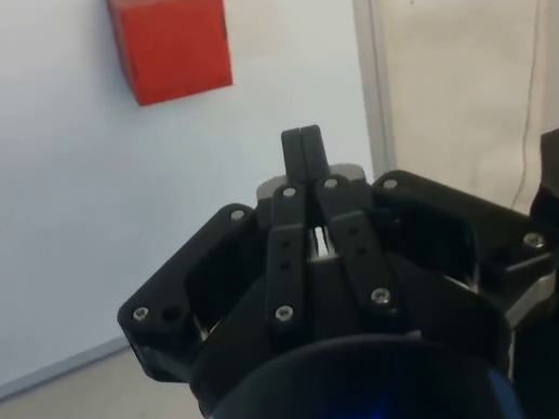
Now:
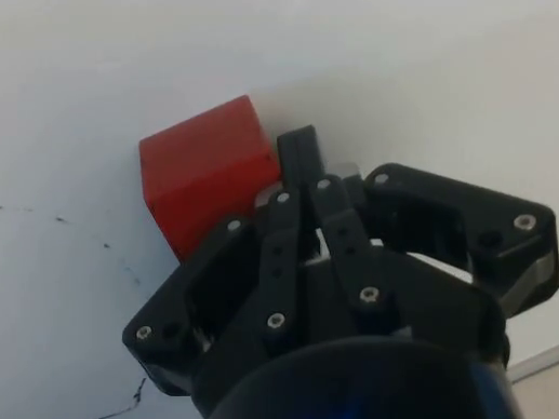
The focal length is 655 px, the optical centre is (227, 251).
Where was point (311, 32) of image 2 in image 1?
out of view
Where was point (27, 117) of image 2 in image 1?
out of view
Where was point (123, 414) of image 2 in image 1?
out of view
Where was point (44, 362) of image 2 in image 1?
out of view
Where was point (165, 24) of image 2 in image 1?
out of view
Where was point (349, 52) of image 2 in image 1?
out of view
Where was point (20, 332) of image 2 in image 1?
out of view
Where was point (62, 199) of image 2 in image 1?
out of view
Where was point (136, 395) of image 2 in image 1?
out of view
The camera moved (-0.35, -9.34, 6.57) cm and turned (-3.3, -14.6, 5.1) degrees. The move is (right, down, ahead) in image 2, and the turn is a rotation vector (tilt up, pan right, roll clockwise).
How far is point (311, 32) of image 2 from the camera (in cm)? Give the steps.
Same point in image 1: out of view, so can't triangulate
Estimated depth ≈ 25.1 cm
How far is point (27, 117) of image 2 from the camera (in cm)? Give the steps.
Same point in image 1: out of view, so can't triangulate
Estimated depth ≈ 25.6 cm
